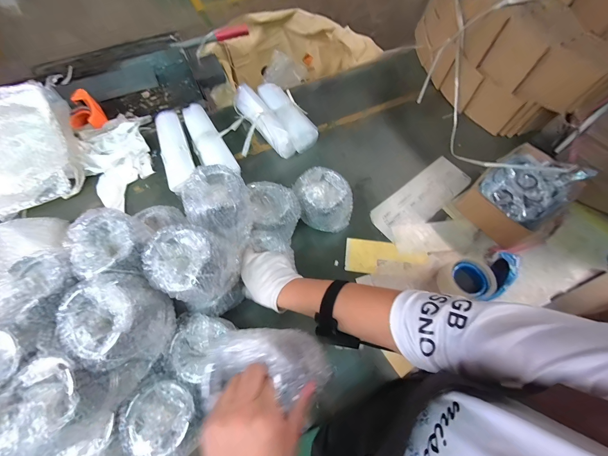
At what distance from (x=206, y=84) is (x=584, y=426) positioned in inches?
46.25

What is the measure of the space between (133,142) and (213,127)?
220 mm

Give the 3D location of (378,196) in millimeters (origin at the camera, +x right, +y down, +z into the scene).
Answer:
(193, -80, 668)

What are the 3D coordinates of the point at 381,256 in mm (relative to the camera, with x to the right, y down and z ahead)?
(180, 65, 602)

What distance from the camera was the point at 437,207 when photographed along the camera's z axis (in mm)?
648

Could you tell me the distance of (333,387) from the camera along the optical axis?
1.628ft

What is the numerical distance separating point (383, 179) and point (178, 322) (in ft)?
1.867

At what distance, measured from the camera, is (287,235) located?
586 mm

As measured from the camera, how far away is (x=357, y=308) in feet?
1.099

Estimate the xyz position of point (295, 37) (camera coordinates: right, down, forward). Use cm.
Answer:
(-3.4, -82.2, 112.4)

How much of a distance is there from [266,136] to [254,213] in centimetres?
26.7

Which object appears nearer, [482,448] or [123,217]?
[482,448]

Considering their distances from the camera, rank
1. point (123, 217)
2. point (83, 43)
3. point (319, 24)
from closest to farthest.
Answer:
point (123, 217), point (319, 24), point (83, 43)

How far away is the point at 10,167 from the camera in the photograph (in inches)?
23.41

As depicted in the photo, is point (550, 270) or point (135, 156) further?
point (135, 156)

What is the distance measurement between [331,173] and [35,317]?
54.6 centimetres

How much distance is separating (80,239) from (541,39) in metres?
0.969

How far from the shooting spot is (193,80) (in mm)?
854

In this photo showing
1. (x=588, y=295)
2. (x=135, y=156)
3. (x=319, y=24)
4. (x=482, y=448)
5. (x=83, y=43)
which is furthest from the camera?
(x=83, y=43)

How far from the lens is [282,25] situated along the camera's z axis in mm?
1083

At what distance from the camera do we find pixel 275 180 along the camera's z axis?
27.79 inches

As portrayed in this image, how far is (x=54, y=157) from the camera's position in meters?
0.618

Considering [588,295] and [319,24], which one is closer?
[588,295]
